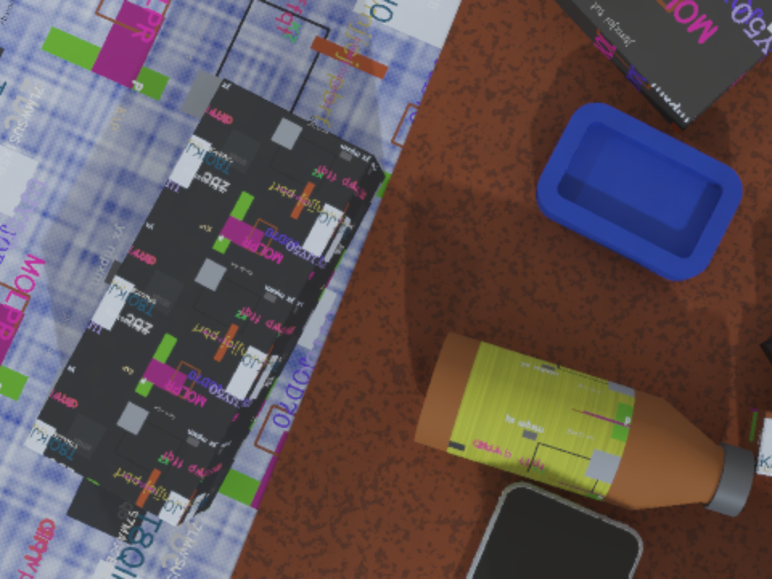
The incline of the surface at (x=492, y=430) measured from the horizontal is 21°.
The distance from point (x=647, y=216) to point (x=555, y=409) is 10.8 centimeters.
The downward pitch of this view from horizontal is 83°.
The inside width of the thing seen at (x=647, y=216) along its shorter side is 3.9 centimeters.
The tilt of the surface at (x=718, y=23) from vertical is 90°.
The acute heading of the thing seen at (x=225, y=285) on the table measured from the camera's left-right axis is 62°.
